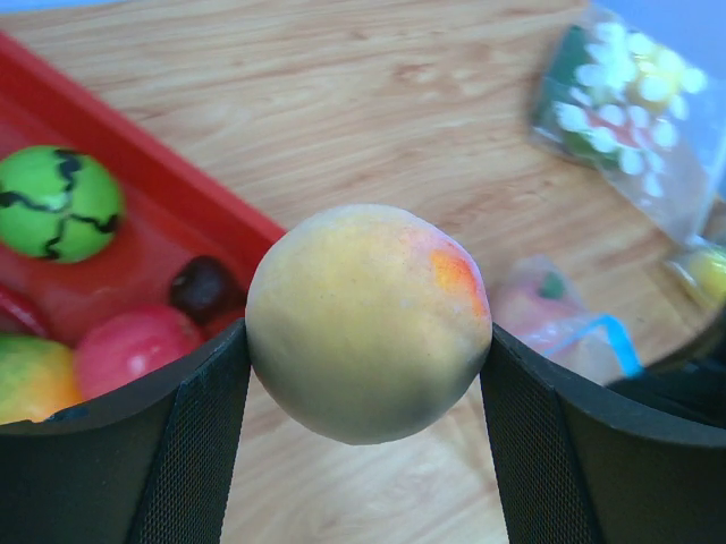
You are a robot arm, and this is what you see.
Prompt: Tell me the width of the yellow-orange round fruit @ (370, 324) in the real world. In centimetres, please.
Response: About 6.8 centimetres, judging by the image.

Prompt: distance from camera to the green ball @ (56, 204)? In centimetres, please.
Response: Roughly 28.3 centimetres from the viewpoint.

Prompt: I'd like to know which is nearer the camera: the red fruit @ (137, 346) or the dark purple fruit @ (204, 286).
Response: The red fruit is in front.

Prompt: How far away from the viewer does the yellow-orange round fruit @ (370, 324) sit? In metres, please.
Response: Around 0.111 metres.

